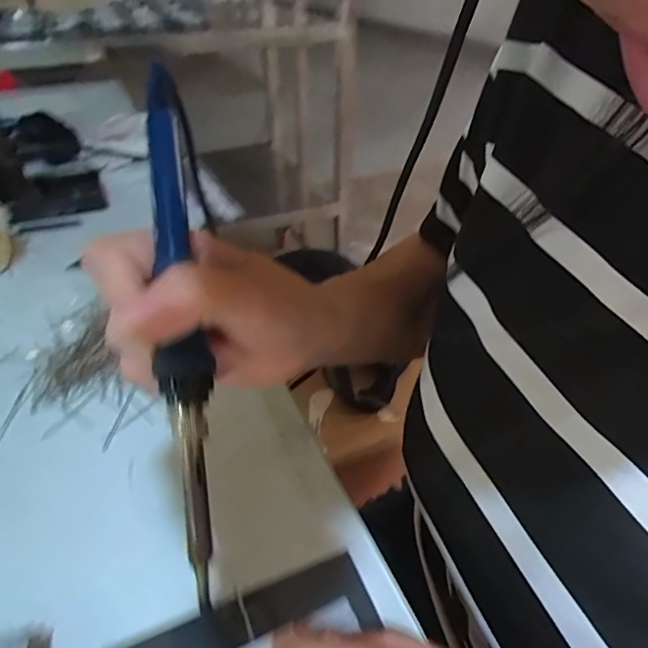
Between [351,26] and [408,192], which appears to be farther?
[408,192]

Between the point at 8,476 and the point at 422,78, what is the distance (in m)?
1.464

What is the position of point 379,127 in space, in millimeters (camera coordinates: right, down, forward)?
(159, -563, 1409)

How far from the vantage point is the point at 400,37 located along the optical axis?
52.02 inches

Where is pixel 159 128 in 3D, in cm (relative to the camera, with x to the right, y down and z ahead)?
(-6.6, -7.8, 19.7)

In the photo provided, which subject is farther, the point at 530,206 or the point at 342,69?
the point at 342,69

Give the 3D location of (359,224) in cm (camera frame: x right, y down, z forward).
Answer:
(12.6, -35.3, 173.7)

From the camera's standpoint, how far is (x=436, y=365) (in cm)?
25.5

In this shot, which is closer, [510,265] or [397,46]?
[510,265]

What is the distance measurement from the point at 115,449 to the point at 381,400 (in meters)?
0.396

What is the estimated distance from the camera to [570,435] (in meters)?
0.191

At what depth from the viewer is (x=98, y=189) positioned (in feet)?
1.738

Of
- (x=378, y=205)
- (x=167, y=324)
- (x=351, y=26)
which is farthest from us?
(x=378, y=205)

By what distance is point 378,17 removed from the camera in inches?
48.83

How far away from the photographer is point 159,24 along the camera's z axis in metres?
1.024

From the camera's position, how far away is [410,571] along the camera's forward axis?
0.368 metres

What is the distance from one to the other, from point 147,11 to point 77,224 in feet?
3.039

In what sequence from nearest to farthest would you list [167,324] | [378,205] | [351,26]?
1. [167,324]
2. [351,26]
3. [378,205]

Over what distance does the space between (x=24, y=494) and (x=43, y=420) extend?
1.57 inches

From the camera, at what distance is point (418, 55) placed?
1.378m

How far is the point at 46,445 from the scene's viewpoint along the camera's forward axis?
0.276m

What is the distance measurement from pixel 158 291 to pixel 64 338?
208mm

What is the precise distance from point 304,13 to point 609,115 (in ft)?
4.440
